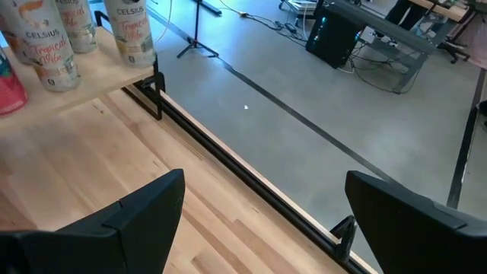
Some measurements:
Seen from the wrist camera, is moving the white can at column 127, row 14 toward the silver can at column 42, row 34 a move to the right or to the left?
left
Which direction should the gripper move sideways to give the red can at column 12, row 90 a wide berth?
right
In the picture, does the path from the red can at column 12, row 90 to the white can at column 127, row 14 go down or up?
up
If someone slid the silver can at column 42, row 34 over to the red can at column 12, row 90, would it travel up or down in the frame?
down
